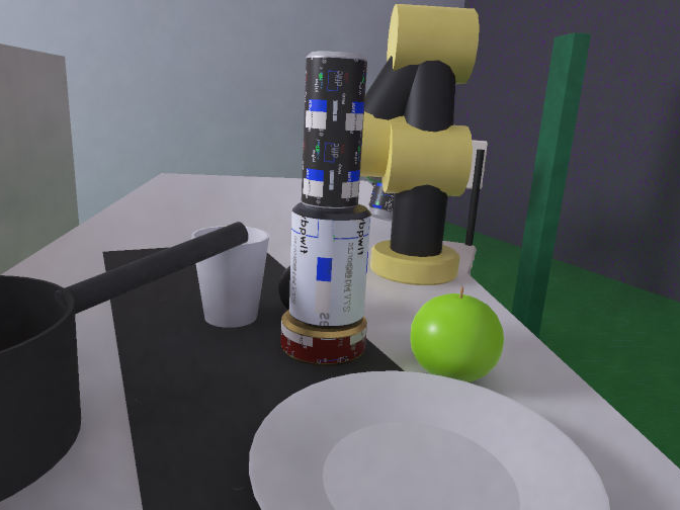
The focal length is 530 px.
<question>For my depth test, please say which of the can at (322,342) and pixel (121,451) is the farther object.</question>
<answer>can at (322,342)</answer>
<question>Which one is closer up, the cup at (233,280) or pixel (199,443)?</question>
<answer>pixel (199,443)</answer>
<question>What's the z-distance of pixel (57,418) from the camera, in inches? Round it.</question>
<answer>14</answer>
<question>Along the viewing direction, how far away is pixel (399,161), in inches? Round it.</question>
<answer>28</answer>
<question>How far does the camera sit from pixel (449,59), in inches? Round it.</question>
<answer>28</answer>
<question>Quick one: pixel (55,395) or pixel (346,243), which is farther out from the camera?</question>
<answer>pixel (346,243)</answer>
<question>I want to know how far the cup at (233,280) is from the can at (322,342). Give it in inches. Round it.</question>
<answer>5</answer>
